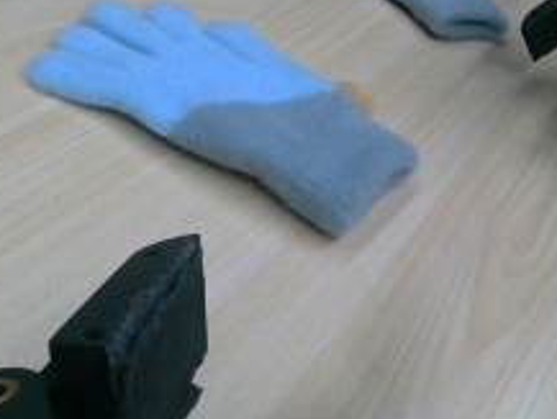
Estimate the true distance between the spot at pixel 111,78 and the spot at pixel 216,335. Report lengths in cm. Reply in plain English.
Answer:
9.9 centimetres
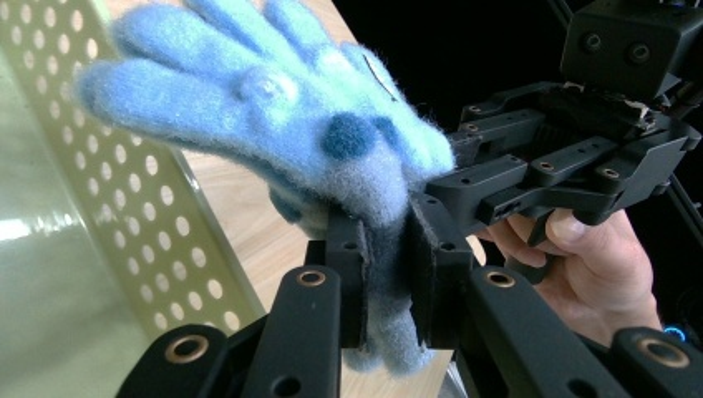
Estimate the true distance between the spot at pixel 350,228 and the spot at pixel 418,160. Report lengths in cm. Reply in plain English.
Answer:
3.1 centimetres
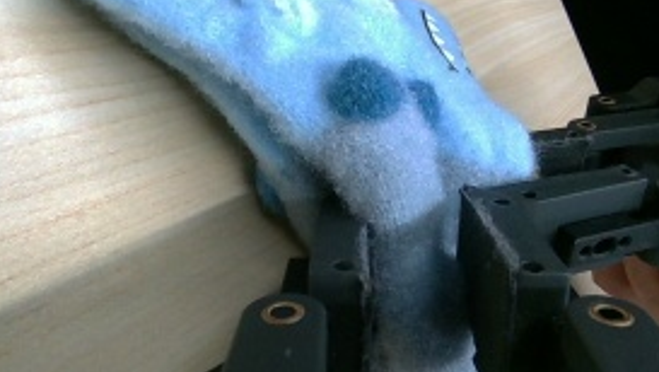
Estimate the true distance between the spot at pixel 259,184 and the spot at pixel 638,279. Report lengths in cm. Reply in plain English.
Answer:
13.7 centimetres
